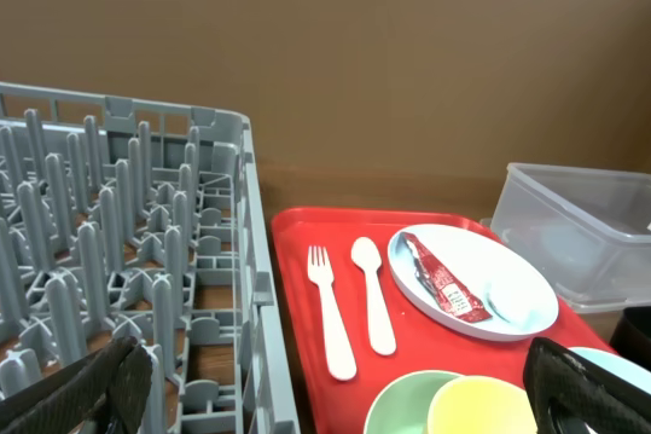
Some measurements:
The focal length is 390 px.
Along the tool's pointing axis, how far past the tip is the red tray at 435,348 (centimetres)?
=> 18.6 cm.
How far do I shift left or right to line up with the red tray (centimetres)?
=> Right by 8.5 cm.
To point the jaws dead-on at the yellow cup, how much should they move horizontally and vertically in the end effector's frame (centimetres)?
=> Right by 7.5 cm; down by 10.4 cm.
Do I correct left or right to get aligned with the plate at 486,265?
=> Right.
find the forward offset of the yellow cup from the fingertips along the tool axis
(in centimetres)
=> 6.8 cm.
